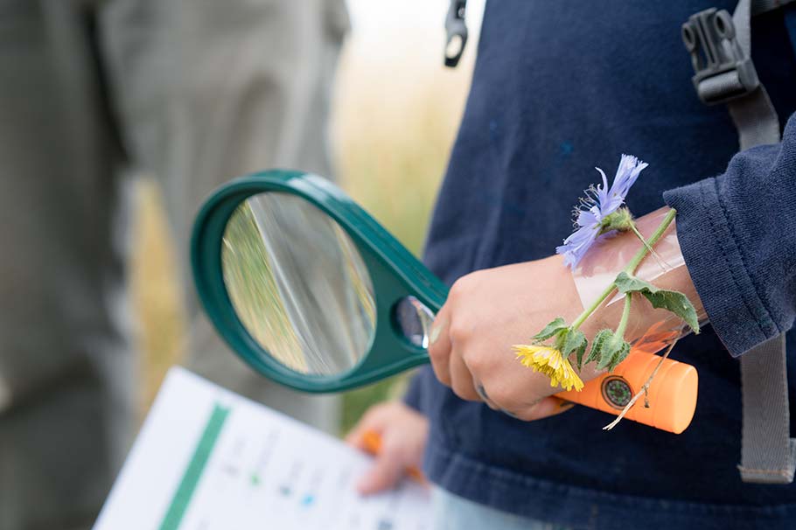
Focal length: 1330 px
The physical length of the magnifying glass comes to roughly 23.3 centimetres.
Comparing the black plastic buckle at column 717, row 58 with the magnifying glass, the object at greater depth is the magnifying glass.
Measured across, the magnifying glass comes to 7.9 centimetres.
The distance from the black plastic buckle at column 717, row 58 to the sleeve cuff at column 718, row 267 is 8.8 centimetres.
